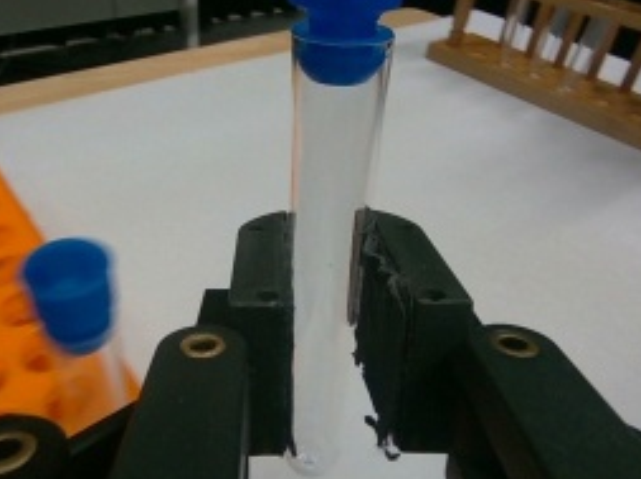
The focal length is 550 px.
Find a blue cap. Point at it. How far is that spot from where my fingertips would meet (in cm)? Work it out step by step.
Where the fingertips would meet: at (320, 278), depth ≈ 11.4 cm
Blue cap: at (67, 267), depth ≈ 10.1 cm
Ahead = object depth - fingertip depth = 10.1 - 11.4 = -1.3 cm
Right of the fingertips ≈ -4.8 cm
Down from the fingertips ≈ -0.3 cm
Total distance = sqrt(ahead^2 + right^2 + down^2) = sqrt((-1.3)^2 + (-4.8)^2 + (-0.3)^2) = 5.0 cm
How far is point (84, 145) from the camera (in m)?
0.370
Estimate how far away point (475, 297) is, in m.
0.275
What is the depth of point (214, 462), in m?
0.053
